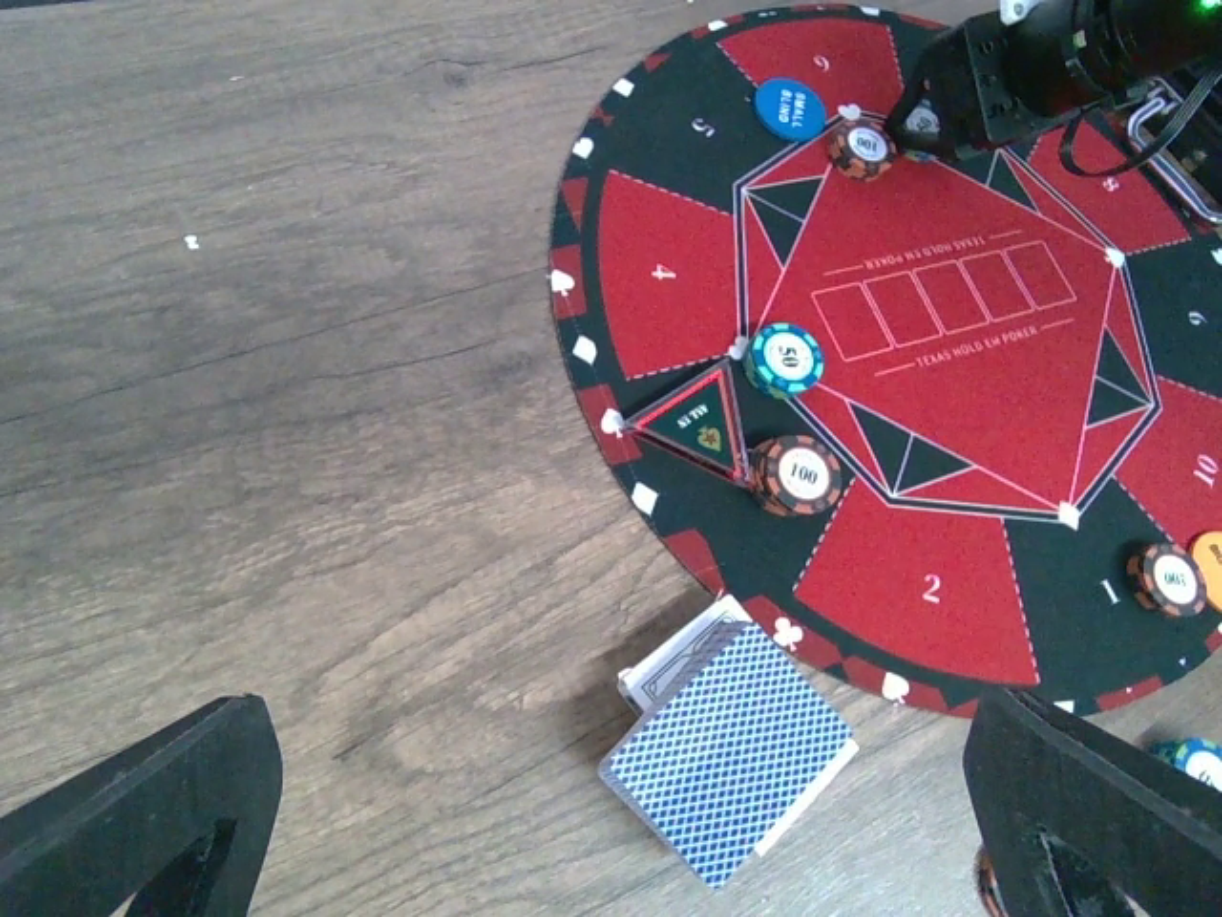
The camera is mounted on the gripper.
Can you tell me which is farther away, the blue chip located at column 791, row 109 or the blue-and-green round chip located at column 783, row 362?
the blue chip
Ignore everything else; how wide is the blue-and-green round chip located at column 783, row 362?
4.2 centimeters
